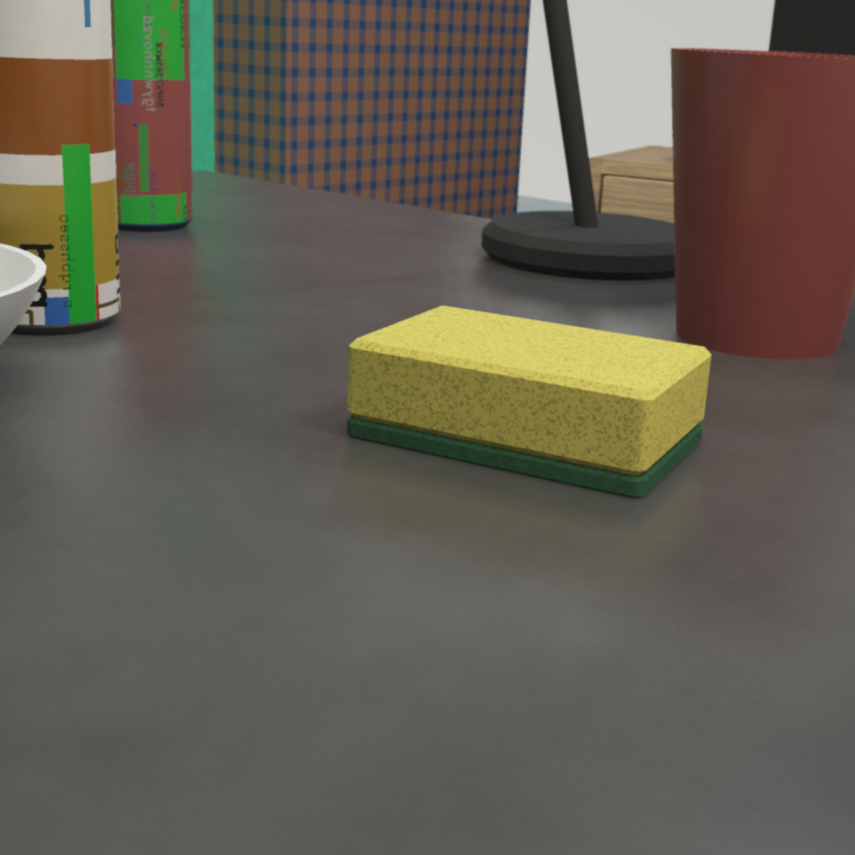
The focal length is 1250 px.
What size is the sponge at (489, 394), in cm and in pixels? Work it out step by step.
Physical size ≈ 10.6 cm
Edge pixels: (348, 372), (702, 428)
Size in the image = √((702 − 348)² + (428 − 372)²) = 358 px
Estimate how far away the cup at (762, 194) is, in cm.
46.0
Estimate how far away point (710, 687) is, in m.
0.235
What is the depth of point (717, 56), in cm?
44.2
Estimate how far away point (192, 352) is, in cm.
44.6
